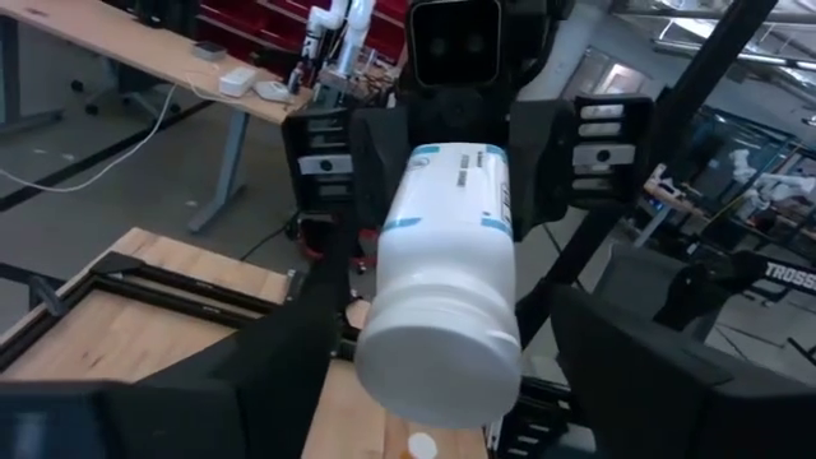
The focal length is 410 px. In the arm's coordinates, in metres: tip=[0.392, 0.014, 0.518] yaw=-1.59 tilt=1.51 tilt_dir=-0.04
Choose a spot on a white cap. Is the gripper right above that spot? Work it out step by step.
White cap: pixel (440, 344)
Going straight down, the gripper lands at: (448, 305)
Offset right in the image ~ -0.005 m
Offset up in the image ~ -0.019 m
Image right, in the arm's axes = (cos(yaw), sin(yaw)) = (cos(-1.59), sin(-1.59)) = (-0.019, -1.000)
Image up, in the arm's axes = (-sin(yaw), cos(yaw)) = (1.000, -0.019)
Move = offset right * image right + offset up * image up = -0.005 * (-0.019, -1.000) + (-0.019) * (1.000, -0.019) = (-0.019, 0.005) m
Target = tip + move = (0.392, 0.014) + (-0.019, 0.005) = (0.373, 0.019) m
Length of the move = sqrt((-0.019)**2 + 0.005**2) = 0.01965 m
Lined up (within 0.02 m)? 0.01965 < 0.02, so yes
